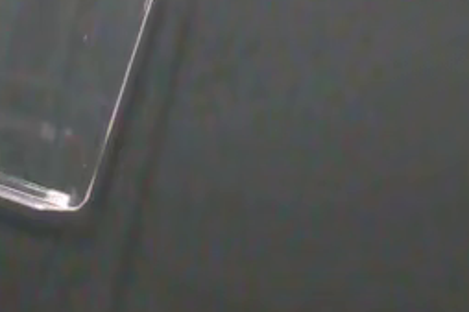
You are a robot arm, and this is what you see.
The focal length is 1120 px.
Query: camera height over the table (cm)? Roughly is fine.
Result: 36
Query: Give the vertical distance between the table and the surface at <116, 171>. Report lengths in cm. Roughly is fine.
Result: 0
